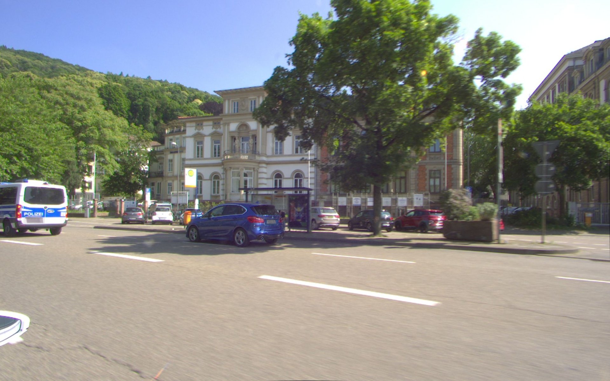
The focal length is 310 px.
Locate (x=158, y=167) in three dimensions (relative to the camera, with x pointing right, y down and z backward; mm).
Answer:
(-29932, -5637, -63588)

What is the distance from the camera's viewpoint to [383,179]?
15322 millimetres

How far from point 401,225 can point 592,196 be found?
91.6 feet

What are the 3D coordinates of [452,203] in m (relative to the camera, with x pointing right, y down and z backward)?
(6.06, 0.28, -12.87)

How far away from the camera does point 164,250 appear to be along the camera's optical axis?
9766 millimetres

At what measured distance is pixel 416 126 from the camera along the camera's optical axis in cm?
1275

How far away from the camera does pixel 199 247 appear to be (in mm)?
10629

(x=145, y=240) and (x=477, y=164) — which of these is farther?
(x=477, y=164)

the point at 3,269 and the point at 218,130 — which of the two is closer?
the point at 3,269

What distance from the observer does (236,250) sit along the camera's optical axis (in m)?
9.97

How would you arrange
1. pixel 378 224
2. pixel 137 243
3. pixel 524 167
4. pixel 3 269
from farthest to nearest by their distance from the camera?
pixel 524 167 > pixel 378 224 > pixel 137 243 > pixel 3 269

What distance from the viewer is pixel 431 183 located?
3183 centimetres

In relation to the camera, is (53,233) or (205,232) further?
(53,233)

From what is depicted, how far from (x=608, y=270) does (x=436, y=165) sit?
83.7ft

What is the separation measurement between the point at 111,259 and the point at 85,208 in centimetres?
3532

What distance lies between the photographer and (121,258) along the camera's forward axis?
801 centimetres

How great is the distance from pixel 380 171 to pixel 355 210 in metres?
18.0

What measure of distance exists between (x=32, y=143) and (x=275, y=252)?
3593 centimetres

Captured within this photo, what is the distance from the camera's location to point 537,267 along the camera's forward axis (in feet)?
24.9

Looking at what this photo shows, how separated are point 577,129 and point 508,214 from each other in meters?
9.00

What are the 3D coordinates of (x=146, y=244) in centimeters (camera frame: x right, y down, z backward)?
(-568, 166, -1116)

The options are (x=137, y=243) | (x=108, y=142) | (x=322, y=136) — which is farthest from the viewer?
(x=108, y=142)

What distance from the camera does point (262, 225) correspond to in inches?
416
